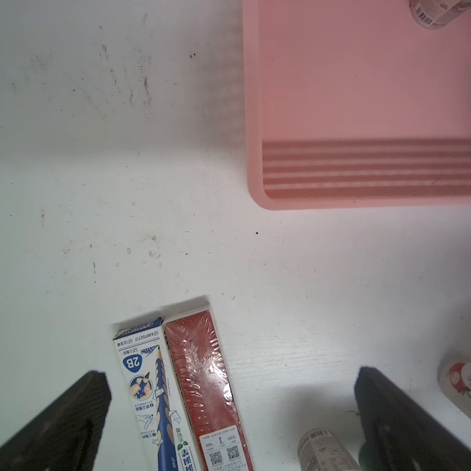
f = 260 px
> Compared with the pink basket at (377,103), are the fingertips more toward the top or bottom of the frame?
Bottom
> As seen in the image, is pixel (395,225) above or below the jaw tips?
Above
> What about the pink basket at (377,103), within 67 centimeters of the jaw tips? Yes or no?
Yes
